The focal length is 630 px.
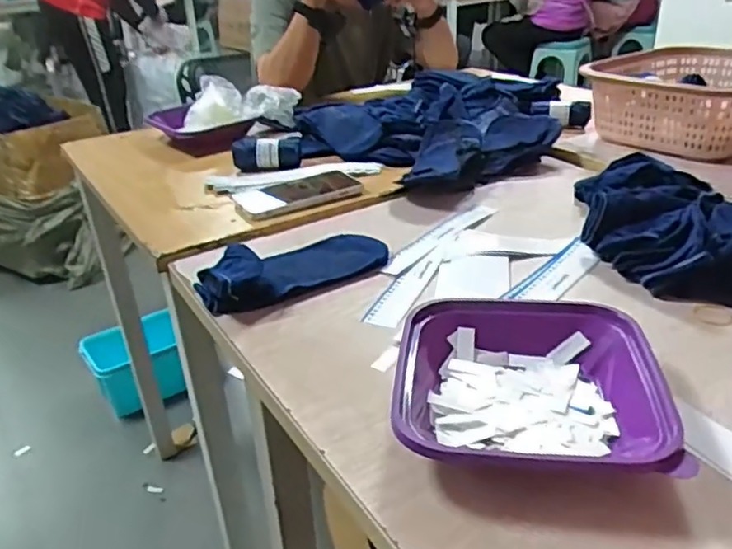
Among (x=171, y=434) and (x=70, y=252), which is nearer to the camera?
(x=171, y=434)

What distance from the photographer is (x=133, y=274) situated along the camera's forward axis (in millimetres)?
1376

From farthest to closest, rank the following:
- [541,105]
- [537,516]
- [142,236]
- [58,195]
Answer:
[58,195] > [541,105] > [142,236] > [537,516]

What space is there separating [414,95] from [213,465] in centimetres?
71.2

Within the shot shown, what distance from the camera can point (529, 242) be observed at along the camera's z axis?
722 millimetres

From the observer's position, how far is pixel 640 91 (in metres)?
0.91

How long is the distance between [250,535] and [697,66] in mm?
1124

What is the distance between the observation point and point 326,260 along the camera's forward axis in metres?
0.66

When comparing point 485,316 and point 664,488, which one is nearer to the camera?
point 664,488

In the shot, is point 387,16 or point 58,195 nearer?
point 387,16

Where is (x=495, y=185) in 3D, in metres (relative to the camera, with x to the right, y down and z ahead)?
(0.184, -0.125, 0.893)

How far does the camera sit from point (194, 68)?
1928mm

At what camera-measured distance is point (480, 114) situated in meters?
1.05

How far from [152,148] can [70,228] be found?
145.8 centimetres

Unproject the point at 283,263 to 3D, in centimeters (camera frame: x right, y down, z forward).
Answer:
(-8.3, -1.1, 63.4)

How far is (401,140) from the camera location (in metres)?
0.98

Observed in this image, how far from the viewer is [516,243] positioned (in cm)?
71.6

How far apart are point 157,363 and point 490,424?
1237 mm

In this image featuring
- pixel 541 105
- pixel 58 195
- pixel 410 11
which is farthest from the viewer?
pixel 58 195

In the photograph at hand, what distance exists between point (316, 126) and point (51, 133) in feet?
5.45

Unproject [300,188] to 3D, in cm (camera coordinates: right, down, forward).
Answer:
(-9.0, -11.9, 86.9)

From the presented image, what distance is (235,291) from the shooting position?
23.41 inches

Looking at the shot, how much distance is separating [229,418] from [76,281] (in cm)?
173.4
